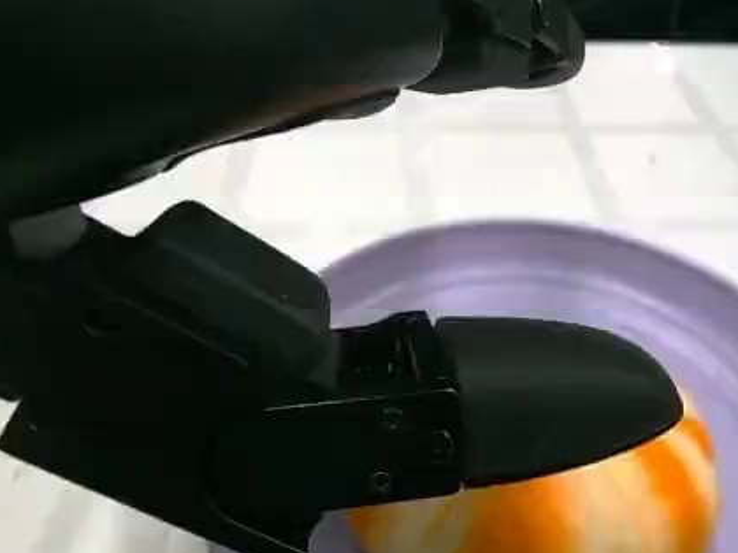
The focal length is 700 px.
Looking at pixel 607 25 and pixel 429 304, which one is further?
pixel 607 25

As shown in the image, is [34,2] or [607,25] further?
[607,25]

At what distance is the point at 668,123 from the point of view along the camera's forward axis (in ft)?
1.289

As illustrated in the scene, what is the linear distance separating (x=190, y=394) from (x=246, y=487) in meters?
0.017

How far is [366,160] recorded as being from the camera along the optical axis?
0.364 metres

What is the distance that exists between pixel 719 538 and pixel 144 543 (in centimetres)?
16.9

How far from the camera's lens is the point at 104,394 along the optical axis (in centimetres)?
9.4

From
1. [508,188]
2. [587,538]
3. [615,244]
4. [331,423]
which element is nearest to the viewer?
[331,423]

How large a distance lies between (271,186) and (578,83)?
216 mm

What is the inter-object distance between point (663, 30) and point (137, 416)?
0.764 meters

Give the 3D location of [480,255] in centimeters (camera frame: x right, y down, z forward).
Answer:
(4.4, -0.8, 27.1)

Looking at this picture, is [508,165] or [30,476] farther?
[508,165]

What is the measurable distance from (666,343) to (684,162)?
0.158 m

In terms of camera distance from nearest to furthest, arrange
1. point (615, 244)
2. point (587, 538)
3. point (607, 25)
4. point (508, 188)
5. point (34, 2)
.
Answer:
point (34, 2) < point (587, 538) < point (615, 244) < point (508, 188) < point (607, 25)

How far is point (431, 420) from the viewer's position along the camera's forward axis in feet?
0.327

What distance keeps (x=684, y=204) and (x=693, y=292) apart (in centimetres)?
10.1

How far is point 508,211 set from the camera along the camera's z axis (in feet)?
1.078

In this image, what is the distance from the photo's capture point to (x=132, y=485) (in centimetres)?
10.0

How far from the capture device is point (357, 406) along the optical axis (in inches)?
3.86

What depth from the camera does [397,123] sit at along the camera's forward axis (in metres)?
0.391

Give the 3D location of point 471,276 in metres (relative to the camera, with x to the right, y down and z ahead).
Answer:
(0.040, 0.000, 0.270)

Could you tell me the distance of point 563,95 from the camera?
418mm

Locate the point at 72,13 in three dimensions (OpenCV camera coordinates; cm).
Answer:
(-2.4, -2.2, 5.9)
